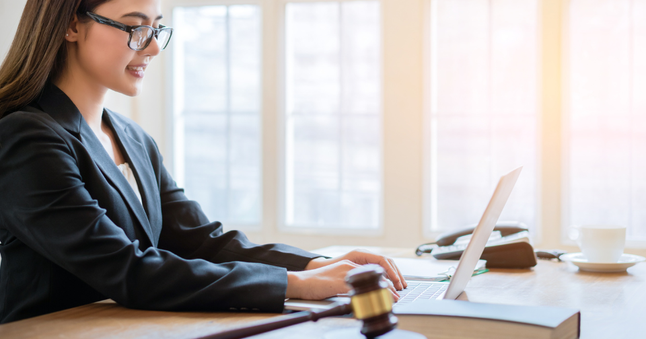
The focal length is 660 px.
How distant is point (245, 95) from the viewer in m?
4.17

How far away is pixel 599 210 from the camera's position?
3.69 m

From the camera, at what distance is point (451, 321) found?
93cm

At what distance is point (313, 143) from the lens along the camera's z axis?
4091 millimetres

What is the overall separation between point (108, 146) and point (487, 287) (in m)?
0.95

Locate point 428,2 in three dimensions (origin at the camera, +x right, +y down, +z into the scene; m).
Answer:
(0.61, -0.97, 3.78)

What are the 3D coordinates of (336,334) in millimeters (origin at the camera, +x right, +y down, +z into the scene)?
(16, 196, 782)

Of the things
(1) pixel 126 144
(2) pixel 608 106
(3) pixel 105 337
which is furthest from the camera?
(2) pixel 608 106

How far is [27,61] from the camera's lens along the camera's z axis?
54.8 inches

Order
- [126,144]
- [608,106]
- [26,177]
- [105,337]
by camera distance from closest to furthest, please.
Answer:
[105,337] → [26,177] → [126,144] → [608,106]

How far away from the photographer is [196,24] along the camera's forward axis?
4228mm

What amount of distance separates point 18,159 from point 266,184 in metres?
2.91

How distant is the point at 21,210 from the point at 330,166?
2946mm

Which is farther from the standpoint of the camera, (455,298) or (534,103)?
(534,103)

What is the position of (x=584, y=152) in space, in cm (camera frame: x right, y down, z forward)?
(145, -10, 368)

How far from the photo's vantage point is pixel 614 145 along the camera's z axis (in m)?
3.64

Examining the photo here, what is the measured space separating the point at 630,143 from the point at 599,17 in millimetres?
708

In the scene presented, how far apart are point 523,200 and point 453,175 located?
41cm

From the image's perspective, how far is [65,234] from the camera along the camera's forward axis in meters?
1.18

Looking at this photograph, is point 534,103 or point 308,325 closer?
point 308,325

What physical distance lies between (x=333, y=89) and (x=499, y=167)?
1.09 metres

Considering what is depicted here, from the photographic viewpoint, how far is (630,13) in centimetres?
358

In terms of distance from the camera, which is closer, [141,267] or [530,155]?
[141,267]
